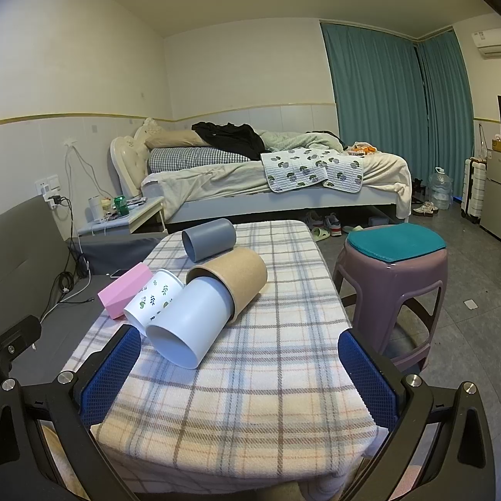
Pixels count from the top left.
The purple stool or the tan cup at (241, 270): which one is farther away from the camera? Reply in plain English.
That's the purple stool.

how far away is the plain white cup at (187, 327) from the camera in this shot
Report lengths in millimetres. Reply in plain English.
About 230 mm from the camera.

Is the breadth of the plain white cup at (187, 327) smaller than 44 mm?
no

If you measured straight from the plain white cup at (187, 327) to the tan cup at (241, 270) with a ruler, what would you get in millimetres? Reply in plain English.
roughly 109 mm

